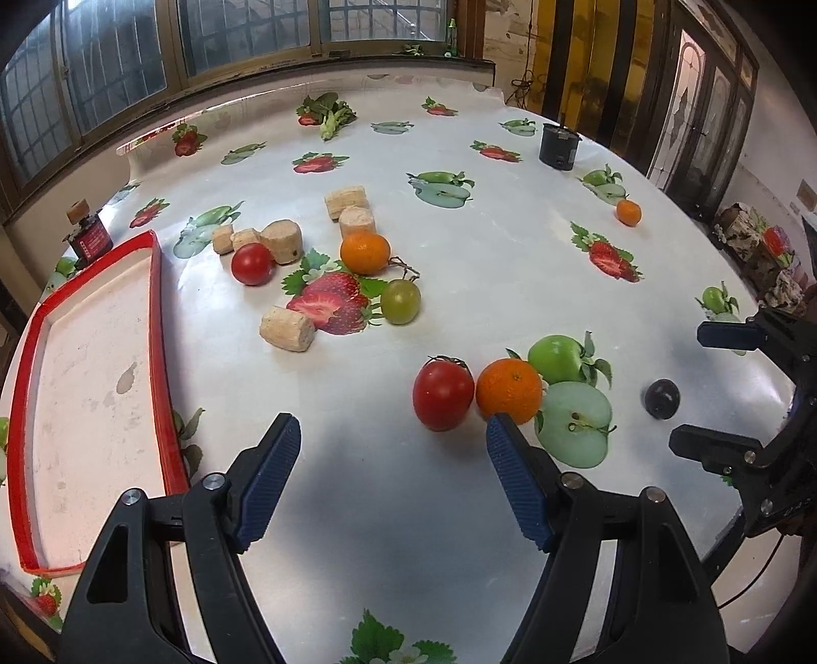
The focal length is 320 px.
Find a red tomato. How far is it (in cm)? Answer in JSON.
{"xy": [442, 393], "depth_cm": 14.5}
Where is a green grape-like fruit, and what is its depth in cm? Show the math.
Location: (401, 302)
Endpoints: (401, 279), (401, 325)
Size in pixels = 325 − 279 = 46 px
Physical size ≈ 2.9 cm
Distance = focal length × physical size / size in pixels = 320 × 2.9 / 46 = 20.2 cm
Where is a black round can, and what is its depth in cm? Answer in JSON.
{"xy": [559, 145], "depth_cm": 35.6}
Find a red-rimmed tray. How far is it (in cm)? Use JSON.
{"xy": [155, 327], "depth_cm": 18.0}
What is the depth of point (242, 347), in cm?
19.5
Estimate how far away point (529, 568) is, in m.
0.113
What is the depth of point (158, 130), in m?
0.368
